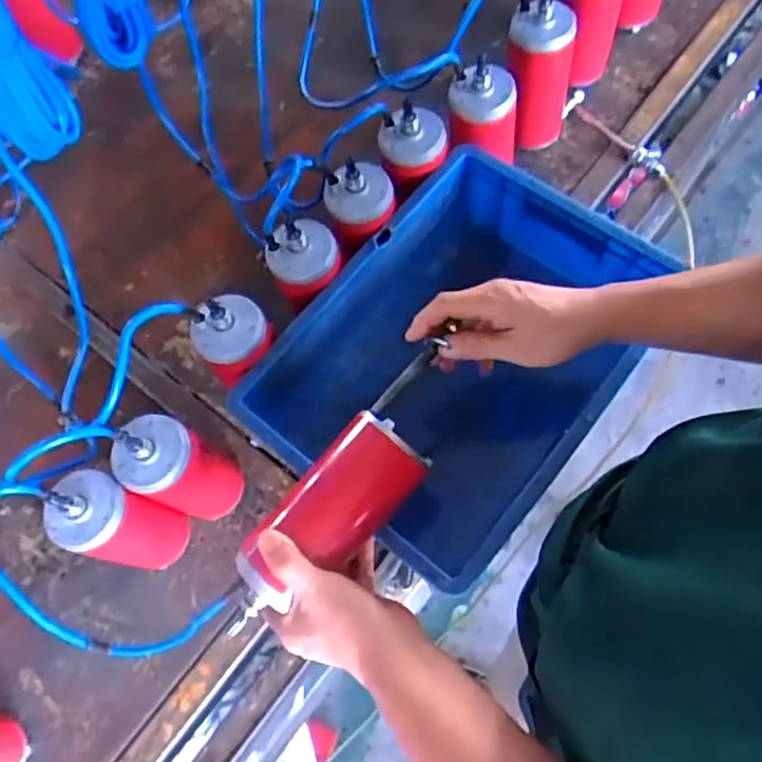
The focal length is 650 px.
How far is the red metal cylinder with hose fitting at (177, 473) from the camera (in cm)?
67.5
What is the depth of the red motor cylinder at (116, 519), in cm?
67.0
